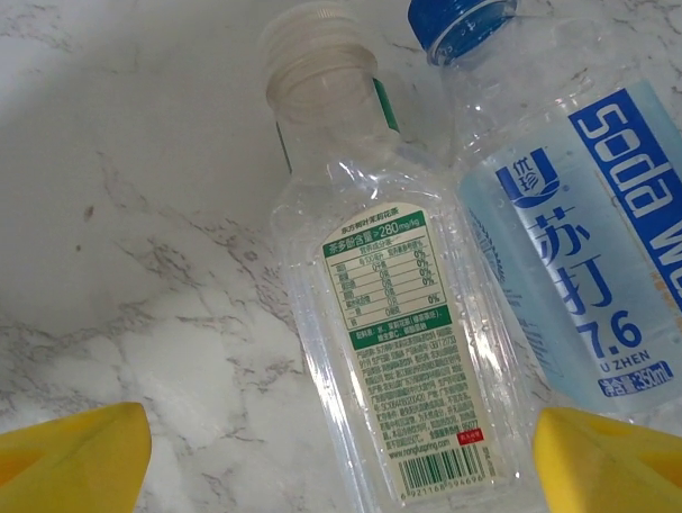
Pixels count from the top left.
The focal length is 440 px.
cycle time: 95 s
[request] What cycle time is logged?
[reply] The logged cycle time is 95 s.
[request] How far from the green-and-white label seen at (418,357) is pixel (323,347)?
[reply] 0.025 m
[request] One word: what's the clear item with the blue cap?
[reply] Bottle
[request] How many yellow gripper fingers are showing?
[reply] Two yellow fingers are showing.
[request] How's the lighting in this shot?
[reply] Dim but readable
